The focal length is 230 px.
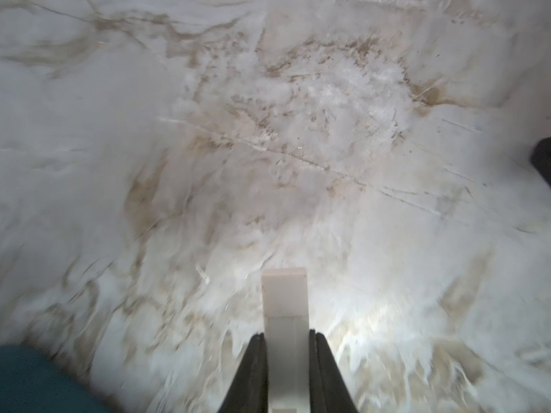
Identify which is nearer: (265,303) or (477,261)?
(265,303)

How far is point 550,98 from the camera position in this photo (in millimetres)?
157

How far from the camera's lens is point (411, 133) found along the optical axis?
164 mm

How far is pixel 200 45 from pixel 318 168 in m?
0.119

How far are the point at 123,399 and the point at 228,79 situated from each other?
24.3cm

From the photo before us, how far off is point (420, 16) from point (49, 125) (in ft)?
0.923

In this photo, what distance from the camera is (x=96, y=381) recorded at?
0.608 feet

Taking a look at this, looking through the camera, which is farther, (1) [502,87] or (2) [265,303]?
(1) [502,87]

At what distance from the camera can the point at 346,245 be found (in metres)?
0.169

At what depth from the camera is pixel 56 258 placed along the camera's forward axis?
185mm

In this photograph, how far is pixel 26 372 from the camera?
6.94 inches

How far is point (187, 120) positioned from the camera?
0.575ft

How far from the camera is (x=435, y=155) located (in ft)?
0.536

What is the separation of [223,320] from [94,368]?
0.108 meters

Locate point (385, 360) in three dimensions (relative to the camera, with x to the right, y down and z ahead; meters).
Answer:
(0.085, 0.111, 0.170)

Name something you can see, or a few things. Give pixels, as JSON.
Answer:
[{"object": "usb flash drive", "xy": [285, 311]}]

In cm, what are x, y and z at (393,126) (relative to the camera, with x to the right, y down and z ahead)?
(8.7, -5.4, 16.5)
